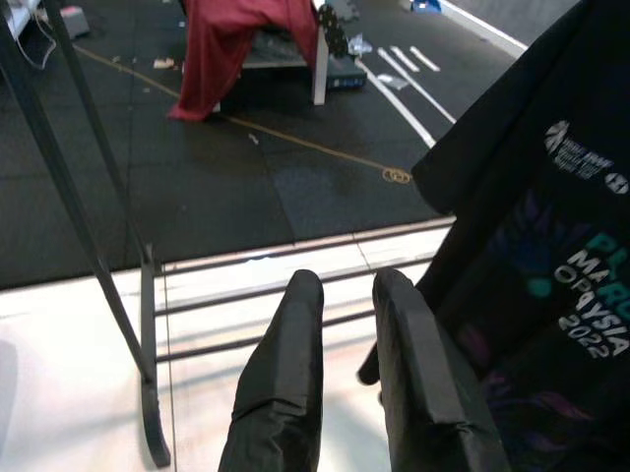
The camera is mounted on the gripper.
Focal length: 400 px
**Question:** how far away is the surface at x=566, y=143 from the surface at x=78, y=229
Reply in plain English.
**Answer:** Estimated: 547 millimeters.

**Question:** Determine the distance from the surface at x=516, y=151 to the surface at x=470, y=180. Reply in plain English.
**Answer:** That's roughly 60 millimeters.

**Question:** Which is closer: the surface at x=461, y=179, the surface at x=22, y=243? Reply in plain English.
**Answer:** The surface at x=461, y=179 is closest.

**Question:** what is distance of the surface at x=470, y=180 to the camera
Reply in plain English.
**Answer:** That's 442 millimeters.

